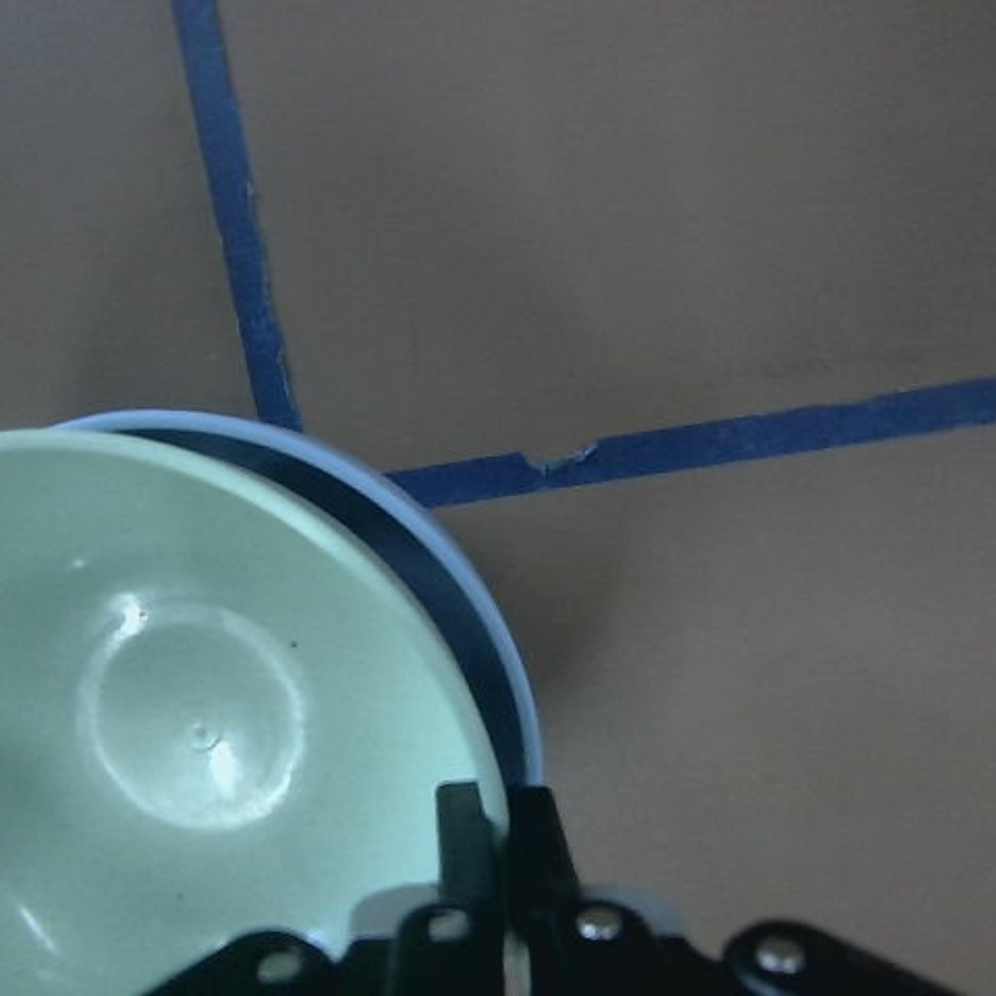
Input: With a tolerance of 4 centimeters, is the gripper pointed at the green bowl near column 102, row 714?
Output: No.
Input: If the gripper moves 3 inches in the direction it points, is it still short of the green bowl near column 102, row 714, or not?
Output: No.
